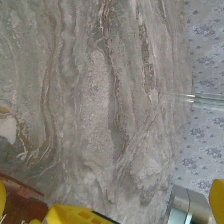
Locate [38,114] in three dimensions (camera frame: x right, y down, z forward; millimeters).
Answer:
(-61, 2, 166)

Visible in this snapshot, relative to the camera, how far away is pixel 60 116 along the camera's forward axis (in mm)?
188

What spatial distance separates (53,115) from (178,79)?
404 mm

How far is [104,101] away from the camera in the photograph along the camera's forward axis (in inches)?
9.73

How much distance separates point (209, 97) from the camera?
0.763 metres

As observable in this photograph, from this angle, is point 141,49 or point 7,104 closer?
point 7,104

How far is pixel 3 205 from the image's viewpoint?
9.3 cm

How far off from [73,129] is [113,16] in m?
0.136

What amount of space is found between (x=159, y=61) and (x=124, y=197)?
0.251m

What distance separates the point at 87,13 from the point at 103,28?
2.9 centimetres

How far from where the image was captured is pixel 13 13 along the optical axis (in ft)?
0.440

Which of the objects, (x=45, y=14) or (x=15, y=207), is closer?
(x=15, y=207)

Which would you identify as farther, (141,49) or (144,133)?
(144,133)

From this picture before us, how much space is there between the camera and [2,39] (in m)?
0.130

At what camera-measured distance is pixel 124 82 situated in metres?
0.279

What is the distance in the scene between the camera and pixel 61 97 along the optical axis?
18.5cm

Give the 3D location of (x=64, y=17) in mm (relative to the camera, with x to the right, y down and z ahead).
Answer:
(-40, -80, 173)

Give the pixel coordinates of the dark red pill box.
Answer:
(18, 210)
